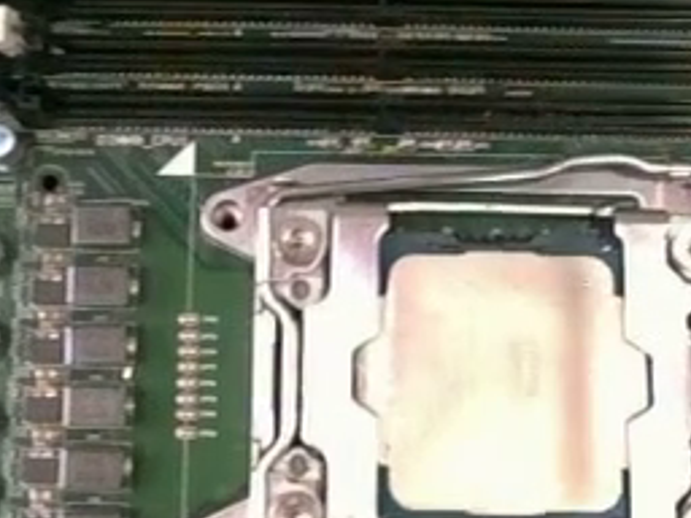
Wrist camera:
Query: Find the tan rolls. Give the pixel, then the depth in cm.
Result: I can't spot any tan rolls.
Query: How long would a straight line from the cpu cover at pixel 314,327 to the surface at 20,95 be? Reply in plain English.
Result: Roughly 6.4 centimetres.
